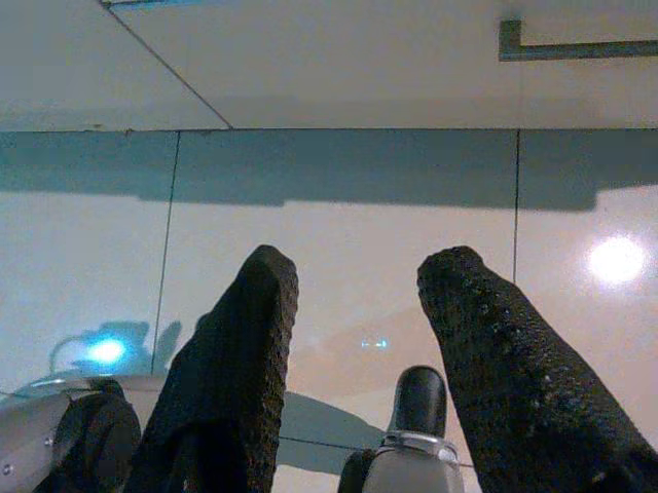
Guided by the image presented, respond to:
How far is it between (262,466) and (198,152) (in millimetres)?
723

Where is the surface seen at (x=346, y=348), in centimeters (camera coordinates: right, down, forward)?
(3.1, 16.3, 64.4)

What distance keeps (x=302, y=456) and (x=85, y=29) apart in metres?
0.63

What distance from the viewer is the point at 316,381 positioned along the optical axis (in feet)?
2.12

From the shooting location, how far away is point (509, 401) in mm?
63

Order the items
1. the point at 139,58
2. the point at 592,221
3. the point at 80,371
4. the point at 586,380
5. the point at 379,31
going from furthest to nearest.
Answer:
the point at 80,371
the point at 592,221
the point at 139,58
the point at 379,31
the point at 586,380

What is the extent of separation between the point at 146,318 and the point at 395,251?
439 mm

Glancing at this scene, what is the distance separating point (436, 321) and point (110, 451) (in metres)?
0.32

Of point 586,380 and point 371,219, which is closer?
point 586,380

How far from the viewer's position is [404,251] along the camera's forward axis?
65.2cm

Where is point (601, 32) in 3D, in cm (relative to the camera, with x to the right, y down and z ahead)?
(24.8, -19.1, 37.1)

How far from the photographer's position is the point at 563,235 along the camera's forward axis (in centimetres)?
61.5

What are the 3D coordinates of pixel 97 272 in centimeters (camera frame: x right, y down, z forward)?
(-41.4, 5.2, 74.5)

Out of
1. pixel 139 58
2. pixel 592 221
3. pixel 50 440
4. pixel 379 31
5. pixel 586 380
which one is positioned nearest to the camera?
pixel 586 380

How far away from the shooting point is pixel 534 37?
38.3 centimetres

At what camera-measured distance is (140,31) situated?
17.44 inches

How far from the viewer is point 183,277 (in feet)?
2.33

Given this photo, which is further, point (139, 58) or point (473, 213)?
point (473, 213)

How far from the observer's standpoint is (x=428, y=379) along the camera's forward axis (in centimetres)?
53.9

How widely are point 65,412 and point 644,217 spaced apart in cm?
73.5

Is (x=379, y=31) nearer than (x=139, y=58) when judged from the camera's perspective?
Yes

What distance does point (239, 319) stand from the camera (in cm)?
7.2

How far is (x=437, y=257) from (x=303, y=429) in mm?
615
